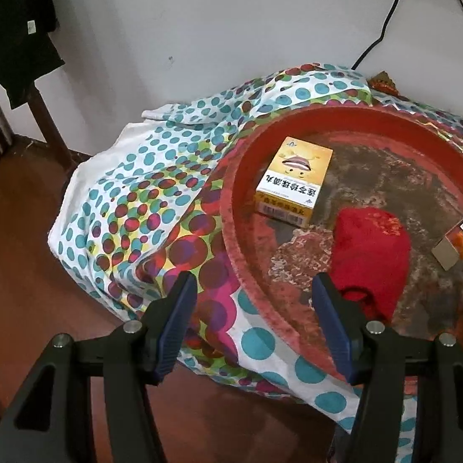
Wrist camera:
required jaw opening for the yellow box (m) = 0.05
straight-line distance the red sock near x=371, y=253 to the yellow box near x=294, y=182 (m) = 0.09
